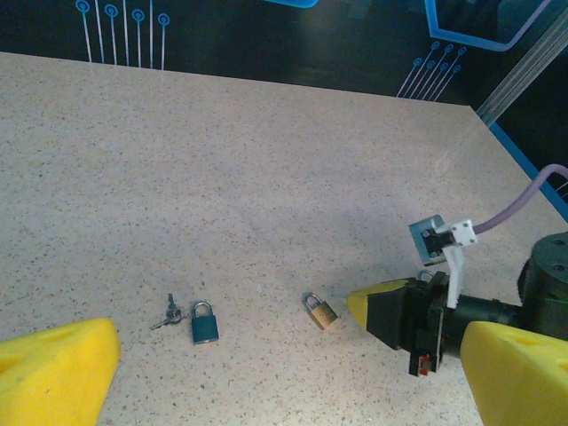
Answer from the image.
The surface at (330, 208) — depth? Approx. 20.1 in
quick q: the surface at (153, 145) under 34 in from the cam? Yes
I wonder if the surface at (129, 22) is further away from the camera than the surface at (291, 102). No
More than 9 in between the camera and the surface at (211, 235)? Yes
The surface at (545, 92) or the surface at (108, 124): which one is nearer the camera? The surface at (108, 124)
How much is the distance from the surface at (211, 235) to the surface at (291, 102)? Approx. 13.3 in
